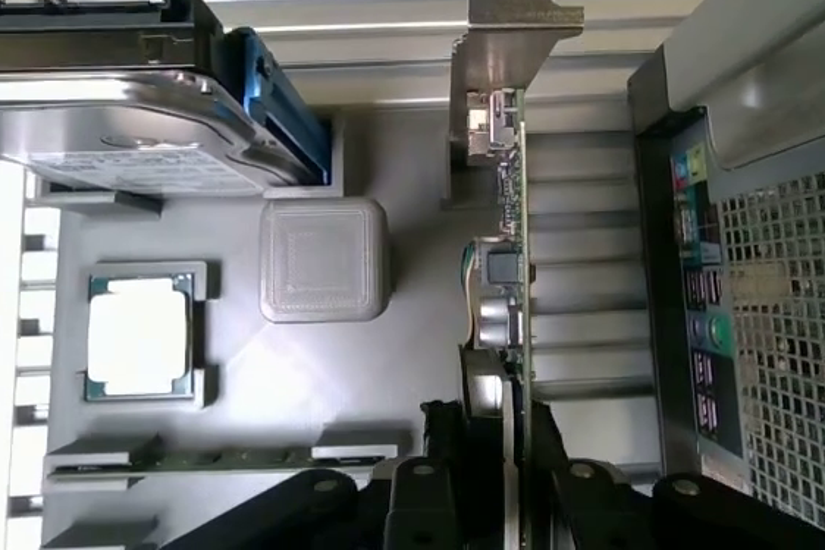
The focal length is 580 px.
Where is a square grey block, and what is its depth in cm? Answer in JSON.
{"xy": [323, 261], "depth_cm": 13.2}
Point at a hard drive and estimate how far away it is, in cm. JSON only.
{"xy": [122, 126], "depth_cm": 15.2}
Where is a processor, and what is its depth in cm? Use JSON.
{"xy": [143, 335], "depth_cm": 25.1}
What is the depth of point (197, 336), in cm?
26.6
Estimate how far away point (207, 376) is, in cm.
26.0
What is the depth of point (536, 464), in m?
0.116
